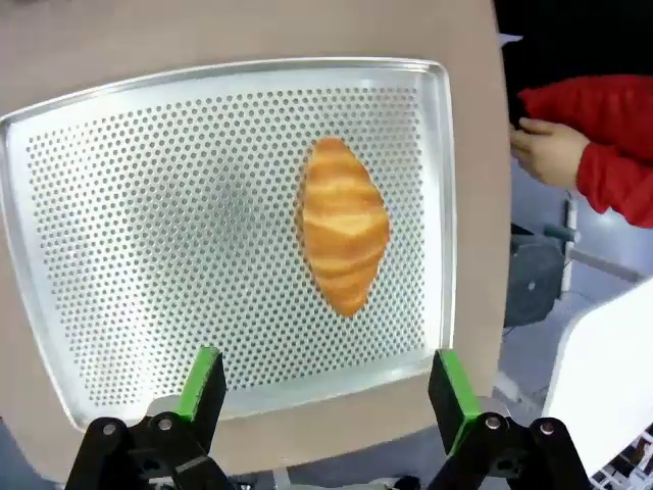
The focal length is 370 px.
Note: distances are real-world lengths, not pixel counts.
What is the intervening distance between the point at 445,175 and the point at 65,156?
1.102ft

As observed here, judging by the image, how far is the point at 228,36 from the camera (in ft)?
0.842

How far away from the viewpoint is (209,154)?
0.901 feet

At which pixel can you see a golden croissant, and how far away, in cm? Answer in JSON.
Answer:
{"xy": [344, 226], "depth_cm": 26.7}

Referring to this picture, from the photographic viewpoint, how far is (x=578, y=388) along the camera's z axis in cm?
50.3

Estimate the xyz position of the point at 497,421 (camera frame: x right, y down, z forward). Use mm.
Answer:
(48, 47, 89)

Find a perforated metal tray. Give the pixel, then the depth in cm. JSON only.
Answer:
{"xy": [154, 204], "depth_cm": 27.2}

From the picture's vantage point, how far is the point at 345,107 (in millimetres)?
295

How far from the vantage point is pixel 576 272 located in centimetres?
162.9

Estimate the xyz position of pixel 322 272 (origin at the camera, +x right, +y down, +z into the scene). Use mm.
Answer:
(-4, 15, 287)

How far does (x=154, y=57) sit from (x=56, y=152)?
0.112 meters

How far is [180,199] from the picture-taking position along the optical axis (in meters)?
0.277

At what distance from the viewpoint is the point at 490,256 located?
0.371 metres

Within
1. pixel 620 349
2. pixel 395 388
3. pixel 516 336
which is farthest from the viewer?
pixel 516 336

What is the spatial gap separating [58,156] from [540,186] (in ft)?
5.638

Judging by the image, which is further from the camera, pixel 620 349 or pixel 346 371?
pixel 620 349

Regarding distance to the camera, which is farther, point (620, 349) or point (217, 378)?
point (620, 349)

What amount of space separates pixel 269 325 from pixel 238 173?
0.441ft

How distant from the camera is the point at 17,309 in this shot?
0.254 metres
